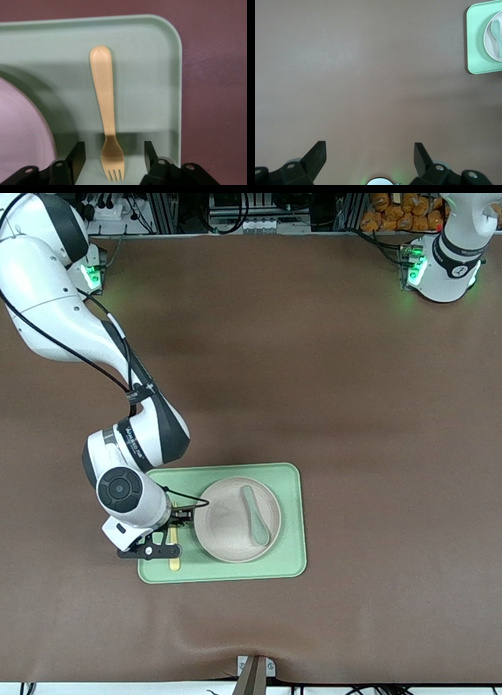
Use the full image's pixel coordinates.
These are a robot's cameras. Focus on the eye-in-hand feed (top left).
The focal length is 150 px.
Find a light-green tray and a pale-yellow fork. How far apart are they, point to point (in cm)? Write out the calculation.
Light-green tray: at (154, 77), depth ≈ 16.0 cm
Pale-yellow fork: at (105, 104), depth ≈ 15.7 cm
Gap in the image plane ≈ 5.9 cm
Depth gap = 16.0 − 15.7 = 0.3 cm
Distance = √(gap in the image plane² + depth gap²) = √(5.9² + 0.3²) = 5.9 cm
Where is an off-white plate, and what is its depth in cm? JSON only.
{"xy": [19, 131], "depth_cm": 16.8}
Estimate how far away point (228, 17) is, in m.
0.154
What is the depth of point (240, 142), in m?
0.175
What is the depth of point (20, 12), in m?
0.154
